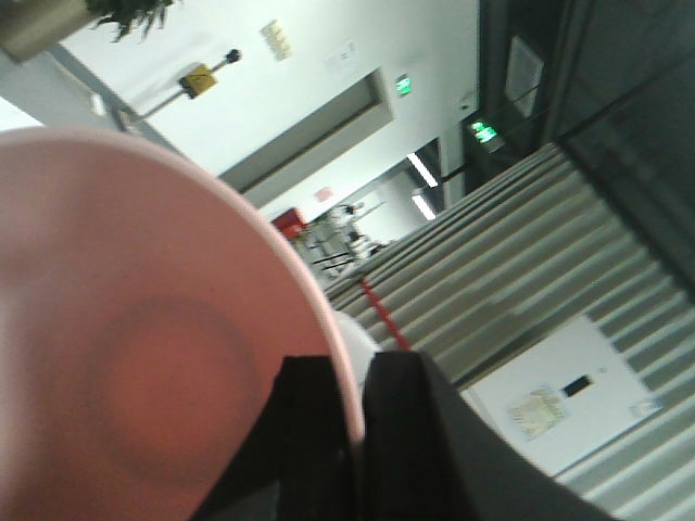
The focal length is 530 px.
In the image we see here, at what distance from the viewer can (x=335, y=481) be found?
0.079 metres

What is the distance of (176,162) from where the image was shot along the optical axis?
0.111m

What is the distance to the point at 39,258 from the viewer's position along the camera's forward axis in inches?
5.50

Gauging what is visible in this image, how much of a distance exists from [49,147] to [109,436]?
8.8 centimetres

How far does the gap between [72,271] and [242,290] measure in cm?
4.7

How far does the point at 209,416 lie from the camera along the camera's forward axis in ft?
0.507

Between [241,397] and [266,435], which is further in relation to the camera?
[241,397]

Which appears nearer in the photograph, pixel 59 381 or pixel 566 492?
pixel 566 492

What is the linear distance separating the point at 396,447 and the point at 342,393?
0.046 ft

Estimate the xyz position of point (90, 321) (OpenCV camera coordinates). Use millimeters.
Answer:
(-73, 21, 155)

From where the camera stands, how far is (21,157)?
0.112m

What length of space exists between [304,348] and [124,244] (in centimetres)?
5.6

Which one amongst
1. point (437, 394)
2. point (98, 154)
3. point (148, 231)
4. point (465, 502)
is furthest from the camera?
point (148, 231)

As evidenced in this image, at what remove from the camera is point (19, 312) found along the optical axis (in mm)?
146

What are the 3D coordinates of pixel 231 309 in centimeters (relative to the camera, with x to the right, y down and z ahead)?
(-3.2, 1.7, 15.0)

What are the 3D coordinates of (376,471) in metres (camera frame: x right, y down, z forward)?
(0.005, 0.035, 0.084)

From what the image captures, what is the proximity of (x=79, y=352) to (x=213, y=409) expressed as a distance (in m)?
0.042

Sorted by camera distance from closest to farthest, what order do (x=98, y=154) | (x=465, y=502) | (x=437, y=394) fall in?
(x=465, y=502) < (x=437, y=394) < (x=98, y=154)

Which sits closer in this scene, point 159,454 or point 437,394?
point 437,394

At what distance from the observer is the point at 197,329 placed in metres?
0.155

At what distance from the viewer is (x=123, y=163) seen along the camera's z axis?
0.116 metres

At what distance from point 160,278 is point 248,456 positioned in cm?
8.2

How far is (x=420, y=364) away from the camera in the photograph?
106 millimetres
